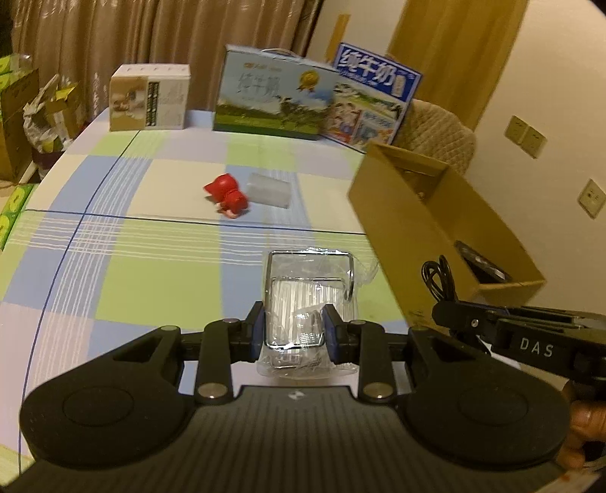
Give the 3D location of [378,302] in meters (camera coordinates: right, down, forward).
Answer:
(0.114, 0.085, 0.378)

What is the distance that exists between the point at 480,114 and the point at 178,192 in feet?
3.567

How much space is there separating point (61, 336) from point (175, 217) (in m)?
0.236

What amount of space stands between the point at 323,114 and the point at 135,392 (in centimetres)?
71.9

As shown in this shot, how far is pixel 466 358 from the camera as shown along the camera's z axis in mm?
71

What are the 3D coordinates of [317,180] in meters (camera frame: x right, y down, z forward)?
(0.044, -0.125, 0.573)

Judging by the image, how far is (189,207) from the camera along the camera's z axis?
1.359 feet

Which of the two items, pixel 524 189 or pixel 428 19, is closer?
pixel 428 19

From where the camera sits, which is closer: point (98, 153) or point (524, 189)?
point (98, 153)

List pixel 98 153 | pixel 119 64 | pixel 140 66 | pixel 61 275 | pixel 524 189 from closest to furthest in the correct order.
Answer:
pixel 61 275 < pixel 98 153 < pixel 140 66 < pixel 524 189 < pixel 119 64

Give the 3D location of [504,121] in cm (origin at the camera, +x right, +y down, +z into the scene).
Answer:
(76.6, -44.2, 76.6)

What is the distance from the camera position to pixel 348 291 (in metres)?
0.162

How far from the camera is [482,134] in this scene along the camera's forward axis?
2.865ft

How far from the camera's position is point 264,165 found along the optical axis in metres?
0.560

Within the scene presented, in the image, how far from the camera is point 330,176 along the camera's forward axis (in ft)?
1.977

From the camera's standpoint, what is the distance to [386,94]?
631 mm

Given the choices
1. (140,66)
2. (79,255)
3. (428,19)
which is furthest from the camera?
(428,19)

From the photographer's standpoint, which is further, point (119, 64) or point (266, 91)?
point (119, 64)

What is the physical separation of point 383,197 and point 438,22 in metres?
0.682

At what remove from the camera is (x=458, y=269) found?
277 millimetres

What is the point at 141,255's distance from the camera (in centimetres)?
32.5

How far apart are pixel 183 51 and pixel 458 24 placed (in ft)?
4.192

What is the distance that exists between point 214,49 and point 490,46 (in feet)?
4.276
